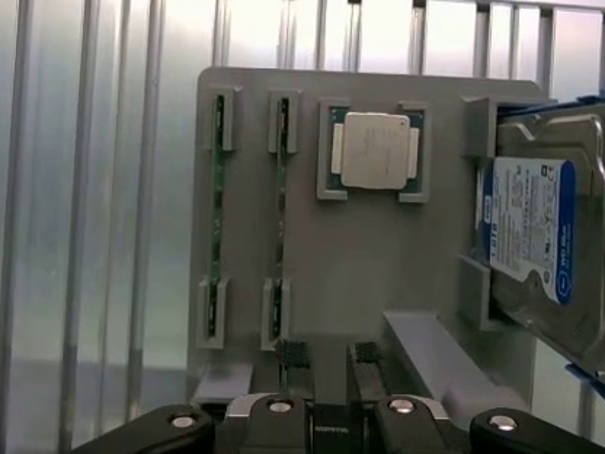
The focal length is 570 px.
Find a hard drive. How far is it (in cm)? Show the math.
Position in the image: (579, 236)
Endpoints: (575, 363), (586, 103)
Size in pixels = √((586 - 575)² + (363 - 103)²) = 260 px
True size ≈ 10.1 cm
Depth = focal length · true size / size in pixels = 570 · 10.1 / 260 = 22.1 cm
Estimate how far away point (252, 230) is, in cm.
33.9
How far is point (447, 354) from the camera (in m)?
0.279
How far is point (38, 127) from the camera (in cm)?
34.4
